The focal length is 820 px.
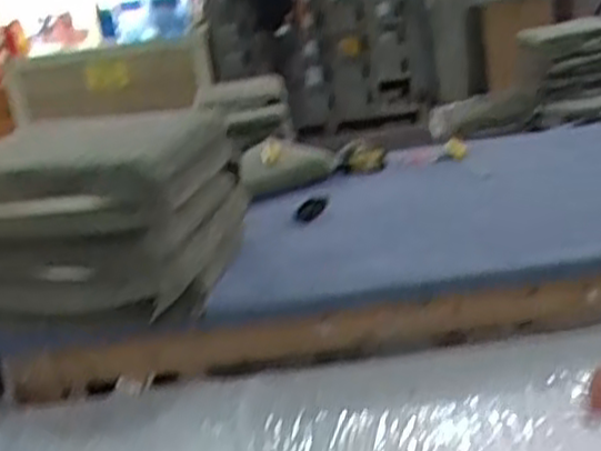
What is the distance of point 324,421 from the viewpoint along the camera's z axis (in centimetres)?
124.9

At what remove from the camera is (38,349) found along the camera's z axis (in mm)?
1535

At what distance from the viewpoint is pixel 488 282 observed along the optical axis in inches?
58.53

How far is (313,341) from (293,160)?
0.912m

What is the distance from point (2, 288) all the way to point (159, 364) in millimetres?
304

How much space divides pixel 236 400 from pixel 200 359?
0.174m

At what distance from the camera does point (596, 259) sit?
143.5 centimetres

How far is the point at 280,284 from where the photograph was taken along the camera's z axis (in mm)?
1690

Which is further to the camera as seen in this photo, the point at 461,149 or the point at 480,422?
the point at 461,149

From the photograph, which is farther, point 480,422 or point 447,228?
point 447,228

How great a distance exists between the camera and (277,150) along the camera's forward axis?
230.6cm

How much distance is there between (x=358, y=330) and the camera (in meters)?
1.524

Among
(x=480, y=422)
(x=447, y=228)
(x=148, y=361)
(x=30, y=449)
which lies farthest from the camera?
(x=447, y=228)

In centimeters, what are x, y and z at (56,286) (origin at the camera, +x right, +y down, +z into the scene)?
(-41.3, 10.3, 142.8)

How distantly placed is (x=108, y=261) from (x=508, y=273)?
696mm

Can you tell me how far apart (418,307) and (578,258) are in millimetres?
302

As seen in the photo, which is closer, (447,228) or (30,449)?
(30,449)

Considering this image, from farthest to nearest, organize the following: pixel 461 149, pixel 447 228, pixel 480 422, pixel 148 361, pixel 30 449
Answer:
pixel 461 149 > pixel 447 228 > pixel 148 361 > pixel 30 449 > pixel 480 422

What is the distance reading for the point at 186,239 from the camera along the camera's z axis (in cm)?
145.8

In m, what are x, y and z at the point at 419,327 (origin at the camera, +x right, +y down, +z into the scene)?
(0.231, 0.198, 1.584)

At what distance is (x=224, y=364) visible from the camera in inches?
61.56

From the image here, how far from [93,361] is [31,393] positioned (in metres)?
0.141

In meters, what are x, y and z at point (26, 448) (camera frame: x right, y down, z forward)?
(-0.448, 0.366, 1.378)
